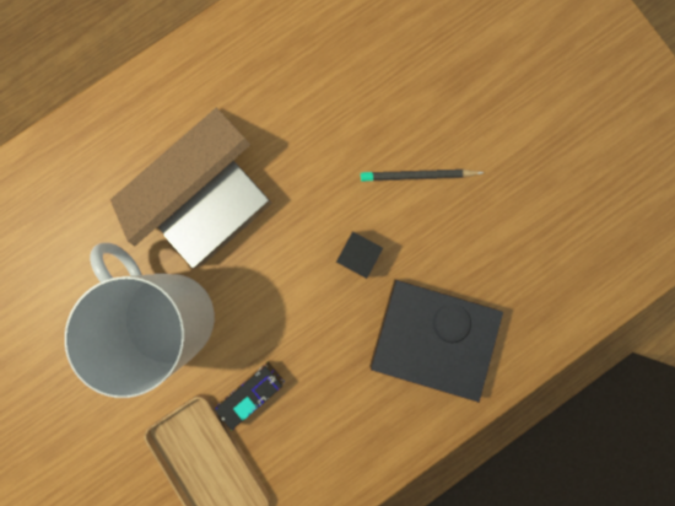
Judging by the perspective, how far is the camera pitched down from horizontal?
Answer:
90 deg.
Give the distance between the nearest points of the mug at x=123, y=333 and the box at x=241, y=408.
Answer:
0.050 metres.
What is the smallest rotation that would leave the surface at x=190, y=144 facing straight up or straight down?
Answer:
42 deg.
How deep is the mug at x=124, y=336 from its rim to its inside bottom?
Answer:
0.117 metres.
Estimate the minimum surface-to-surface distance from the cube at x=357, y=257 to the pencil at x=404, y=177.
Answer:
0.052 metres.
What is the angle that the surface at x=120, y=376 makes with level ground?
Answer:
89 deg.
